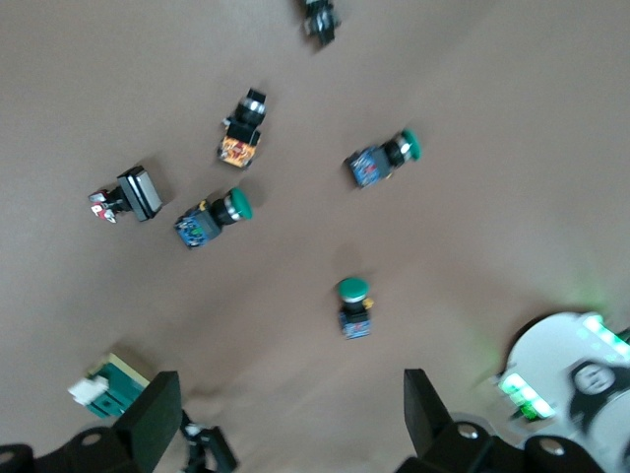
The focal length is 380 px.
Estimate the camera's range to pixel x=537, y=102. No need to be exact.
46 cm

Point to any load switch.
x=108, y=387

